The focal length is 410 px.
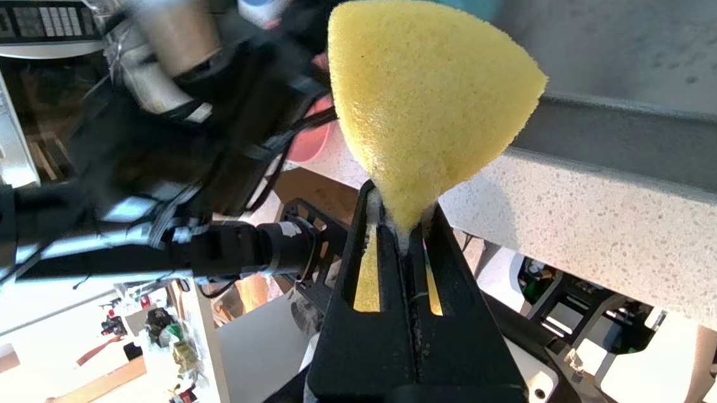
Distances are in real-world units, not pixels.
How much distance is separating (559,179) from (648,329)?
90.7 centimetres

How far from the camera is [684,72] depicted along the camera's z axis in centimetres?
43.0

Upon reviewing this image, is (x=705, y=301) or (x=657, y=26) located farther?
(x=657, y=26)

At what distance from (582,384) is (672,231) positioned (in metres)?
0.244

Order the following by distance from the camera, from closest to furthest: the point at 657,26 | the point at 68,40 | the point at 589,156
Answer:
the point at 589,156
the point at 657,26
the point at 68,40

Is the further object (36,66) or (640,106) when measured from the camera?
(36,66)

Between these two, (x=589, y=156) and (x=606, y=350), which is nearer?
(x=589, y=156)

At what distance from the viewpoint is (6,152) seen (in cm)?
110.8

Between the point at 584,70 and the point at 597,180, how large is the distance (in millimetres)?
229

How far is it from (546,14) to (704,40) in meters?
0.173

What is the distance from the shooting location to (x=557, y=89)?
0.536 metres

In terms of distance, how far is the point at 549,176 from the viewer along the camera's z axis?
1.241 ft

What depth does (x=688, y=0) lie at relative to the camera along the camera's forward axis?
1.351 feet

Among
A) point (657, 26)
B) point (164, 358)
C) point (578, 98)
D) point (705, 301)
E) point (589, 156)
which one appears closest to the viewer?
point (705, 301)

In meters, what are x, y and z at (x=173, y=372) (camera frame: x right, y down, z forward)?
(-0.766, 0.708, 1.659)

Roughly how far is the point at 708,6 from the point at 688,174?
0.644ft

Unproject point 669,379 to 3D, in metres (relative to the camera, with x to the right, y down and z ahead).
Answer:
(0.750, 0.430, 0.973)

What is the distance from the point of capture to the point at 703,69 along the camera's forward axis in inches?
16.40

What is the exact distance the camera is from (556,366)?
0.481 m

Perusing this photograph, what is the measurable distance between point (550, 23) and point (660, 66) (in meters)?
0.138

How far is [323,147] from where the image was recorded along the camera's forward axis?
0.562m

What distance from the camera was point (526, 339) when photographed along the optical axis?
1.725 ft

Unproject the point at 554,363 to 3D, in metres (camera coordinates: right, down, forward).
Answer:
(0.233, 0.194, 0.483)
